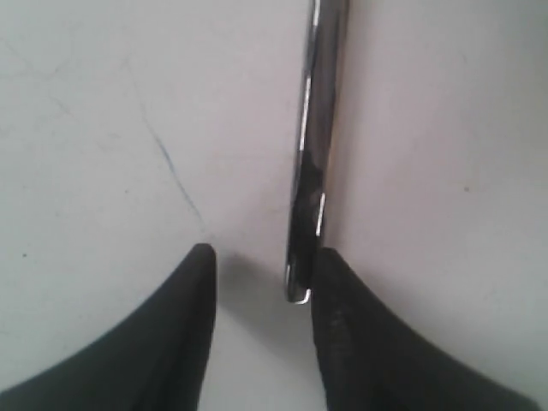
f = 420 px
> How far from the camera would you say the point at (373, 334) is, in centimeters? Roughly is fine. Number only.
8
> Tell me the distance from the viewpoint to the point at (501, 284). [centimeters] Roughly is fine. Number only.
15
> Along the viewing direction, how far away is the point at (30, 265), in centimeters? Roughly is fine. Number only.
13
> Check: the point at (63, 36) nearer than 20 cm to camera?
Yes.
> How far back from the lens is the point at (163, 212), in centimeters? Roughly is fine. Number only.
13
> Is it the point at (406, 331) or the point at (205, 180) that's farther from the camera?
point at (205, 180)
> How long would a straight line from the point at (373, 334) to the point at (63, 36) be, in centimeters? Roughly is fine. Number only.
11
